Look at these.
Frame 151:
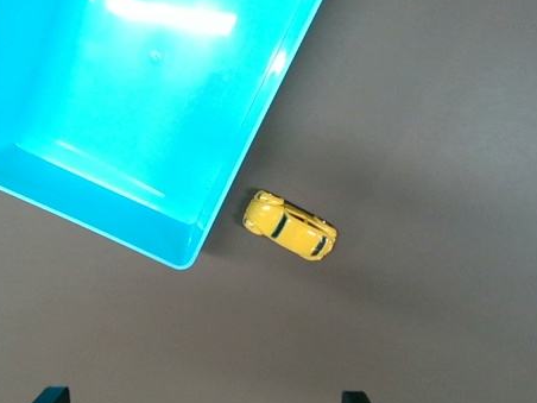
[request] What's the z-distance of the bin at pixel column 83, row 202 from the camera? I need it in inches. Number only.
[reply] 18.4
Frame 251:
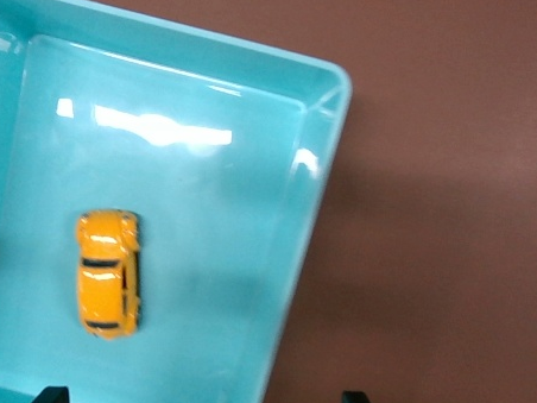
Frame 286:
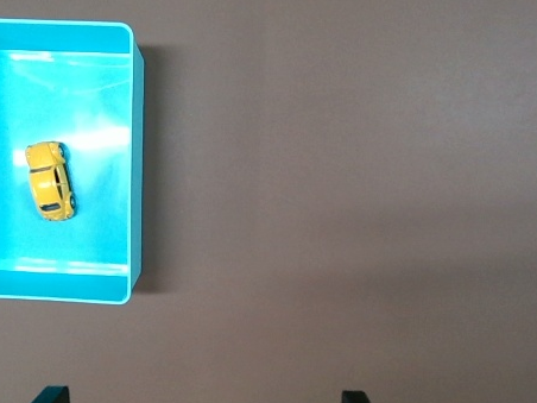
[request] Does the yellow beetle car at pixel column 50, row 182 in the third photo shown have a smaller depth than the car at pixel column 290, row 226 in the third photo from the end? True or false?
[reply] false
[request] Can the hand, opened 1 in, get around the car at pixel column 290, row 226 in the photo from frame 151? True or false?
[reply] false
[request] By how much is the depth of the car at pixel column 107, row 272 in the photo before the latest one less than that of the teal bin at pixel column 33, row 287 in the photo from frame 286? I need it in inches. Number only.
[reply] 9.6
